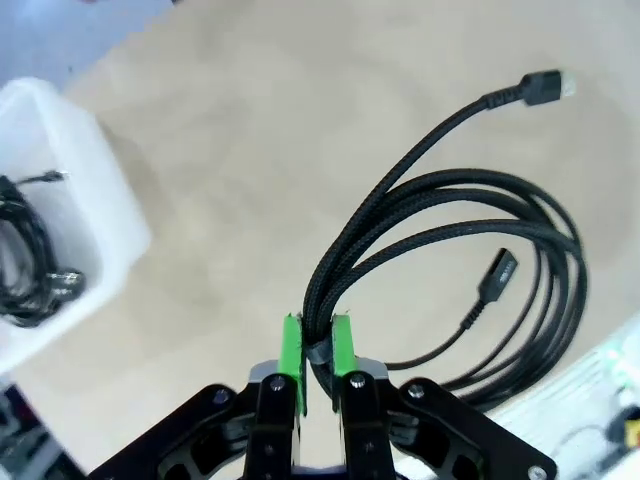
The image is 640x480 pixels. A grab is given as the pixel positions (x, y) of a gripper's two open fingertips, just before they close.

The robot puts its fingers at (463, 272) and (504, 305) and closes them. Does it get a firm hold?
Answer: Yes

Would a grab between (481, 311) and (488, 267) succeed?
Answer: No

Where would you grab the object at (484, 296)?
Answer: [[468, 280], [501, 299]]

